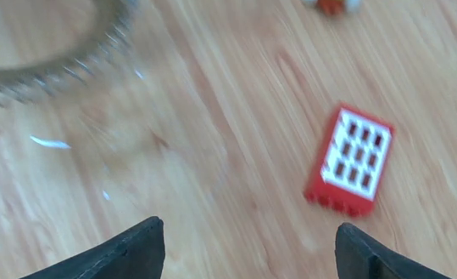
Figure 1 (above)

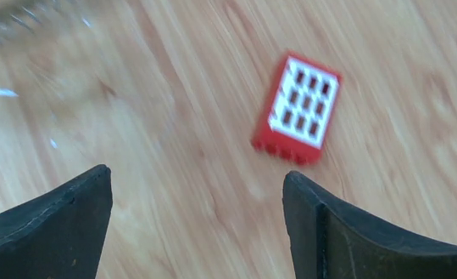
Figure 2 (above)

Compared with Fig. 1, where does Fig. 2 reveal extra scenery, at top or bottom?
Bottom.

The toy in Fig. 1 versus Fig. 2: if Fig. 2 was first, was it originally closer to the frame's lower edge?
No.

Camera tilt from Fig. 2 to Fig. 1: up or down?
Up.

